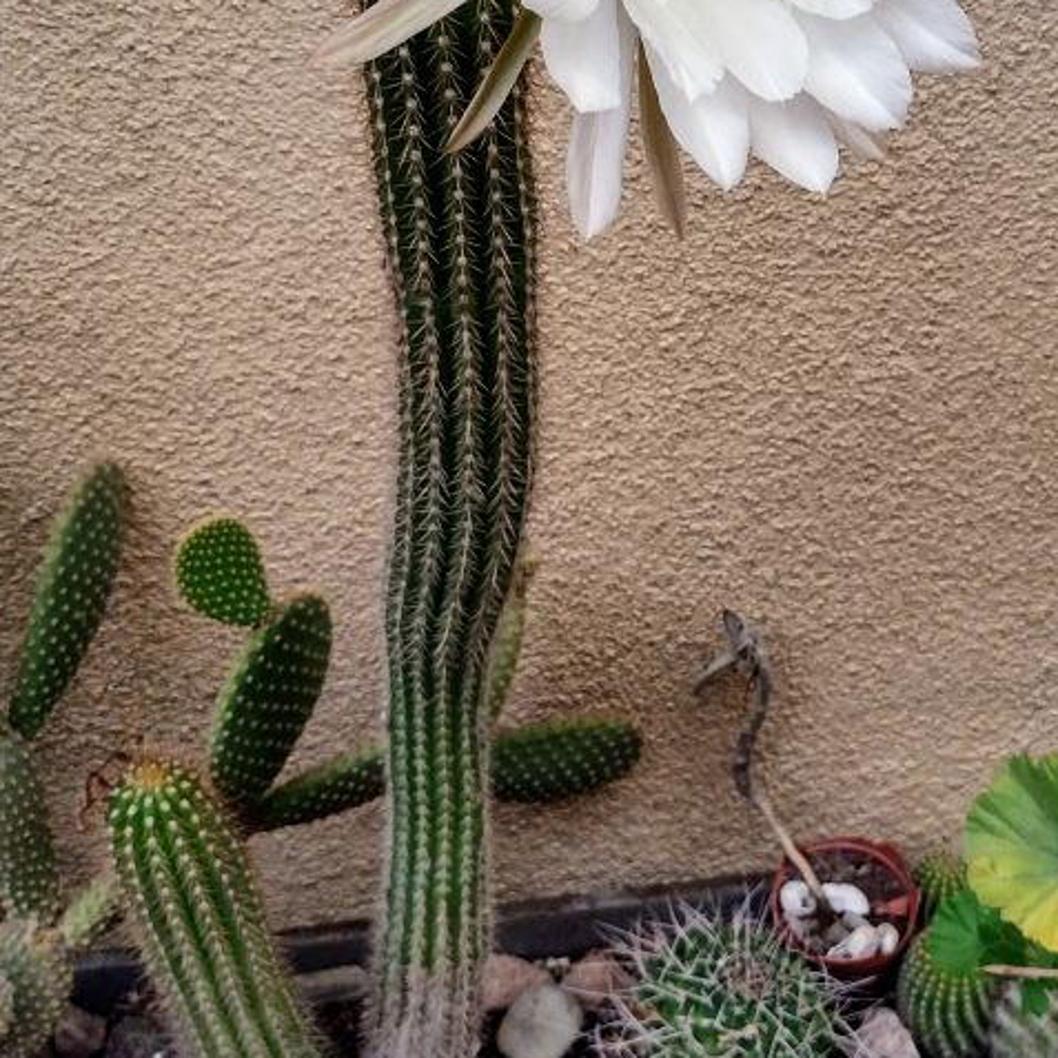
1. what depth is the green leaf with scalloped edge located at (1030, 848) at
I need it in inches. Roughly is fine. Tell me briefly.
Around 27 inches.
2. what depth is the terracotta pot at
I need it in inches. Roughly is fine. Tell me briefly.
Around 33 inches.
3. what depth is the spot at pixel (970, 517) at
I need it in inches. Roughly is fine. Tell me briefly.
Around 33 inches.
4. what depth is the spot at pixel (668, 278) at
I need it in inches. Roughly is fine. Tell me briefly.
Around 30 inches.
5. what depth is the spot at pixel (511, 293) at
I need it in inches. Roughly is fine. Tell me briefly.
Around 25 inches.
